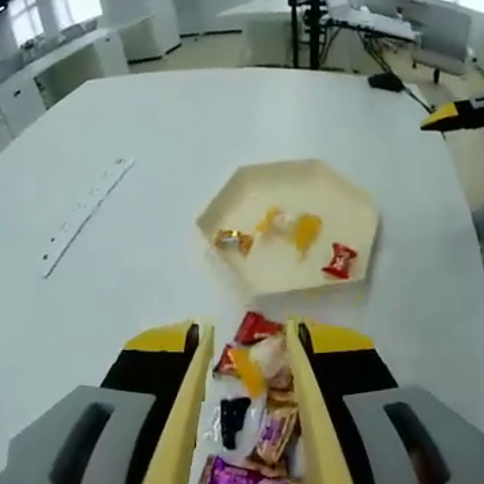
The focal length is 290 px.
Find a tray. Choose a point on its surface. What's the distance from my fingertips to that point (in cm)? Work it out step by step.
Where the fingertips would meet: pixel (239, 312), depth ~ 12.4 cm
Tray: pixel (299, 185), depth ~ 39.9 cm
Forward = object depth - fingertip depth = 39.9 - 12.4 = 27.5 cm
Right of the fingertips ~ 7.9 cm
Down from the fingertips ~ -7.4 cm
Distance = sqrt(forward**2 + right**2 + down**2) = sqrt(27.5**2 + 7.9**2 + (-7.4)**2) = 29.6 cm
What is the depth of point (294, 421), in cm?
18.3
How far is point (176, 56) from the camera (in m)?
3.700
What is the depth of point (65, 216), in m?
0.416
